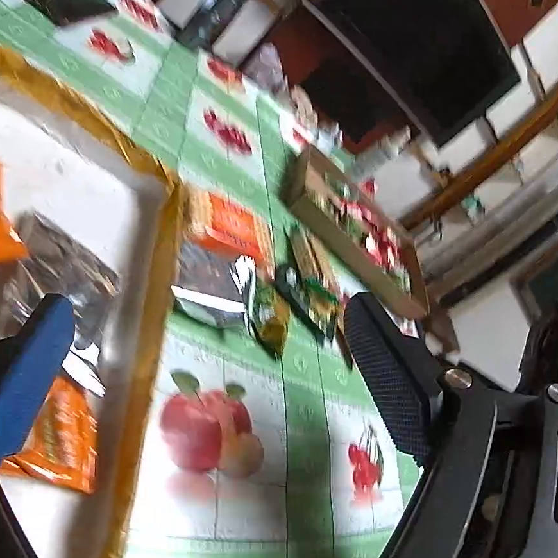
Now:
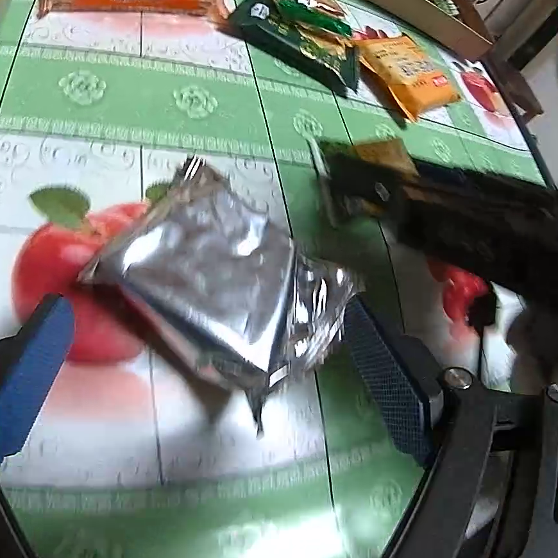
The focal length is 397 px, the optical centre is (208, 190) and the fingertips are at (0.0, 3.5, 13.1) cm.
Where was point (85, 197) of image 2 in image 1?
[198, 381]
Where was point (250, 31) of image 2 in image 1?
[283, 293]
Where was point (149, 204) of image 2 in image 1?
[227, 394]
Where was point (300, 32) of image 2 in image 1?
[310, 298]
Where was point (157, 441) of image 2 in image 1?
[216, 515]
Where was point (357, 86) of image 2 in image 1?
[332, 341]
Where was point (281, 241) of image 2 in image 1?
[281, 428]
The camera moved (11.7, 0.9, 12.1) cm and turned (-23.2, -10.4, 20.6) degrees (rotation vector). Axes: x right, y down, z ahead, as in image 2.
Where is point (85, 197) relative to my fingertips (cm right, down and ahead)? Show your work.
Match in image 1: (198, 381)
Lens distortion: large, but it has little effect on this depth
With the camera's turn undone = (198, 381) rotated by (23.2, 10.4, -20.6) degrees = (303, 192)
Parallax in x = 303 - 85 = 218 px
Pixels from centre = 303 - 208 = 95 px
Depth = (focal length · move right - pixels from centre · move ahead) / parallax = (397 · 11.7 - 95 · 12.1) / 218 = (4644.9 - 1149.5) / 218 = 3495.4 / 218 = 16.0 cm
Right of the camera = (x - centre x) · depth / focal length = (85 - 208) · 16.0 / 397 = -5.0 cm
Down from the camera = (y - centre y) · depth / focal length = (197 - 190) · 16.0 / 397 = 0.3 cm
From the fingertips = (right, down, depth) - fingertips = (-5.0, 0.3, 16.0) - (0.0, 3.5, 13.1) = (-5.0, -3.2, 2.9) cm
Between the fingers? no
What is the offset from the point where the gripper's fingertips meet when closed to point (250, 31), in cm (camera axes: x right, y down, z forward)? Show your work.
Match in image 1: (283, 293)
Lens distortion: small
With the camera's turn undone = (283, 293) rotated by (23.2, 10.4, -20.6) degrees = (364, 85)
Parallax in x = 364 - 250 = 114 px
Pixels from centre = 364 - 208 = 156 px
Depth = (focal length · move right - pixels from centre · move ahead) / parallax = (397 · 11.7 - 156 · 12.1) / 114 = (4644.9 - 1887.6) / 114 = 2757.3 / 114 = 24.2 cm
Right of the camera ≈ 2.7 cm
Down from the camera ≈ -10.2 cm
From the fingertips = (right, down, depth) - fingertips = (2.7, -10.2, 24.2) - (0.0, 3.5, 13.1) = (2.7, -13.7, 11.1) cm
Between the fingers? no
